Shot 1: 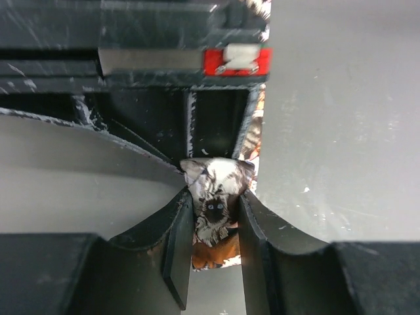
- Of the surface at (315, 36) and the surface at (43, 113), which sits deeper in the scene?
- The surface at (315, 36)
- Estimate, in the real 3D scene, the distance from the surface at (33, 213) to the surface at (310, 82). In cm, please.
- Around 18.8 cm
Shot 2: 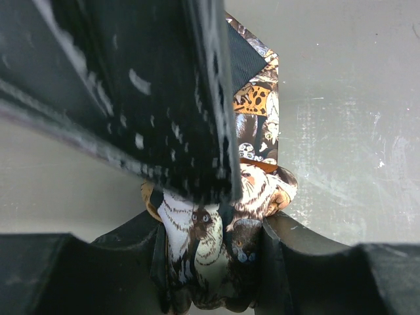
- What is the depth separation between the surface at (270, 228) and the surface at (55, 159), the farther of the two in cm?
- Around 7.3 cm
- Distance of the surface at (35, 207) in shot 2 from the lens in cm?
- Around 15.6 cm
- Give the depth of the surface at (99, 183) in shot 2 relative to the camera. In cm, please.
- Around 15.6 cm
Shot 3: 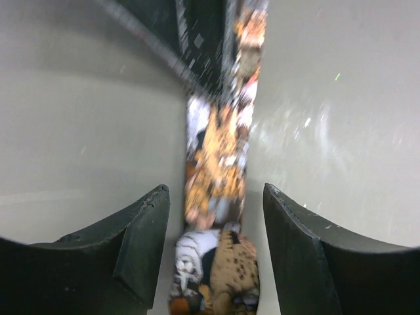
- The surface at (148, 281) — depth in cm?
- Around 10.6 cm
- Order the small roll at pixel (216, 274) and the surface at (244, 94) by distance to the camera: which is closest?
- The small roll at pixel (216, 274)
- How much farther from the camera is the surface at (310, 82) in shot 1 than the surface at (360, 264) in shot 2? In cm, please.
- 14.0 cm
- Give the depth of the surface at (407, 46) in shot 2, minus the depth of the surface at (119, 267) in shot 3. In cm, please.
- 8.3 cm
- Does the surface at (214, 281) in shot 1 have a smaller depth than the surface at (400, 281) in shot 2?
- No
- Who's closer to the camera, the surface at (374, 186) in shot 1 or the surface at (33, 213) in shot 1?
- The surface at (33, 213) in shot 1
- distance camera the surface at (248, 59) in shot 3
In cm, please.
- Around 16.0 cm
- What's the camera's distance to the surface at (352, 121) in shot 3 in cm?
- Around 16.8 cm
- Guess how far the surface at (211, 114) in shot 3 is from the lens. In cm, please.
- Around 15.2 cm
